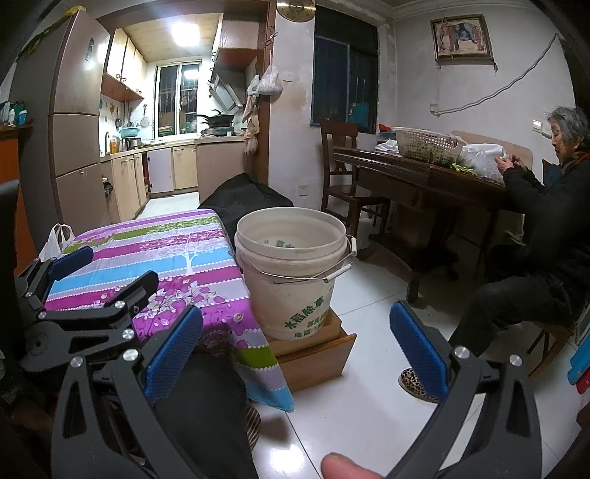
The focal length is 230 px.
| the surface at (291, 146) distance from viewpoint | 1.73 m. |
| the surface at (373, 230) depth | 2.02 m. |
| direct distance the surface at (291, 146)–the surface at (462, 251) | 1.68 m. |
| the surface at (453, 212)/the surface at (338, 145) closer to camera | The surface at (453, 212). |
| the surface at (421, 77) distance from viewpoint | 1.48 m. |
